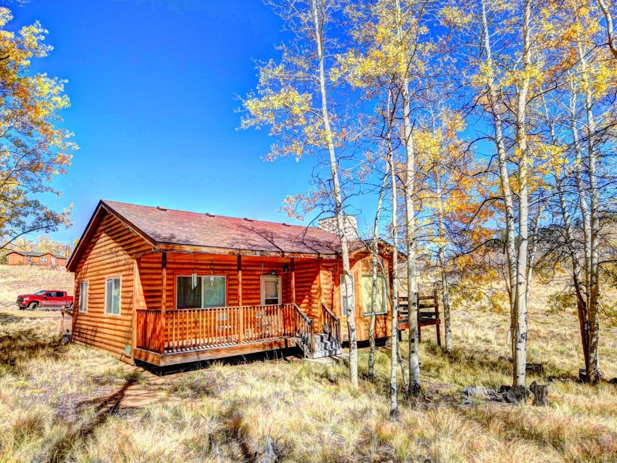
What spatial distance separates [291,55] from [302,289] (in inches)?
331

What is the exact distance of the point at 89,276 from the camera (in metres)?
14.0

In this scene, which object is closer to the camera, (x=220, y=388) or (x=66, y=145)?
(x=220, y=388)

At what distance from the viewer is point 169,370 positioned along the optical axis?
32.6ft

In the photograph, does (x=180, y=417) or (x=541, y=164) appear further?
(x=541, y=164)

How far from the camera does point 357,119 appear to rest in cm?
1051

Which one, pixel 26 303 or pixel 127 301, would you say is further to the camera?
pixel 26 303

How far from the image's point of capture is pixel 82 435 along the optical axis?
497cm

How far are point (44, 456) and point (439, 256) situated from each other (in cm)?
1195

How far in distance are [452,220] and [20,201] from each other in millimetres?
15540

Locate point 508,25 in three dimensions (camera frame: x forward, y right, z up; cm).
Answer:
(880, 470, 485)

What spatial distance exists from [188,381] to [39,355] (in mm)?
5840

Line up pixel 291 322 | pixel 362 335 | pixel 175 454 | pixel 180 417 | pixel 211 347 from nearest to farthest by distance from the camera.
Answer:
pixel 175 454, pixel 180 417, pixel 211 347, pixel 291 322, pixel 362 335

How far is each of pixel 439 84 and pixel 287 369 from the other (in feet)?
28.7

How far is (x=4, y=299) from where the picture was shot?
33869 millimetres

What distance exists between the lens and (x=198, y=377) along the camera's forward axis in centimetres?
901

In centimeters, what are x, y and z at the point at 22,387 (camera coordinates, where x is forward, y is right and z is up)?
(735, -618, -336)

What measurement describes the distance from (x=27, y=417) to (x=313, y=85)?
10.2 meters

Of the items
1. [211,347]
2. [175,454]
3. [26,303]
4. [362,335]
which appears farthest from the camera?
[26,303]

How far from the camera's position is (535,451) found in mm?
4540

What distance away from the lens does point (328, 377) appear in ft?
31.6

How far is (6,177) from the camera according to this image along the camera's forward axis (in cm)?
1079

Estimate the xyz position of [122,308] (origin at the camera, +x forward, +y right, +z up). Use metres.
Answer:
(11.23, -6.04, -2.50)
